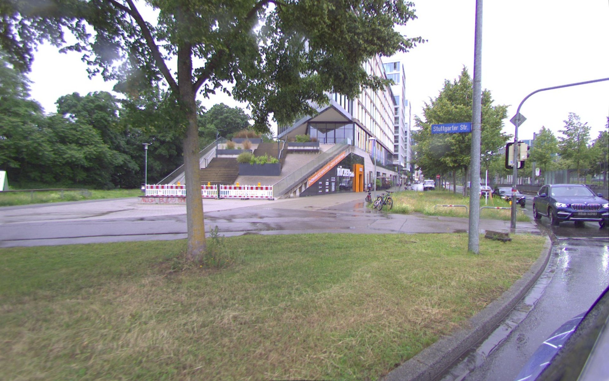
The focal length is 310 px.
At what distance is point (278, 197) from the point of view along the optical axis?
25160mm

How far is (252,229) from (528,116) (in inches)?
424

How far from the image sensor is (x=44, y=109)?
113 feet

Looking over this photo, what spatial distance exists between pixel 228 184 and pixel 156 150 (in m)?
27.4

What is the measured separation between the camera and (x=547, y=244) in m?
7.66

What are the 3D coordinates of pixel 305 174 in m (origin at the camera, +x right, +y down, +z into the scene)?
(0.49, -1.12, 30.58)

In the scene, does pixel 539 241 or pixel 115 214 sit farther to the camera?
pixel 115 214

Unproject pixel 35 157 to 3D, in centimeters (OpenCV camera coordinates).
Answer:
(-2657, -279, 3155)

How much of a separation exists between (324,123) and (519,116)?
37291mm

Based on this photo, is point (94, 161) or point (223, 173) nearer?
point (223, 173)

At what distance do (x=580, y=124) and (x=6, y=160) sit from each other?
58.8m

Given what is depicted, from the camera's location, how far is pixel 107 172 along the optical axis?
1546 inches

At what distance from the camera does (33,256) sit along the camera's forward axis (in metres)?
6.45

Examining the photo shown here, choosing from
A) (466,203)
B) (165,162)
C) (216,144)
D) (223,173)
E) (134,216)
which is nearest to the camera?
(134,216)

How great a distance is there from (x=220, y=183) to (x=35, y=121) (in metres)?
21.3

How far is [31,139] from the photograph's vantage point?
32.9 metres

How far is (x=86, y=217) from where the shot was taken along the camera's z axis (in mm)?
12647

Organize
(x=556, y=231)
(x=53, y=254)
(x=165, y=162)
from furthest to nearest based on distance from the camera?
1. (x=165, y=162)
2. (x=556, y=231)
3. (x=53, y=254)

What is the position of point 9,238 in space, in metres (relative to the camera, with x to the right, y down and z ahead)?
(-7.59, 1.30, 8.22)

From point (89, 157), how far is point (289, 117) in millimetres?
35075

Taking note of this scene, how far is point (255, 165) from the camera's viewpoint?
99.8 feet

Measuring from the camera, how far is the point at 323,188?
112 feet

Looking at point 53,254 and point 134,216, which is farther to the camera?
point 134,216
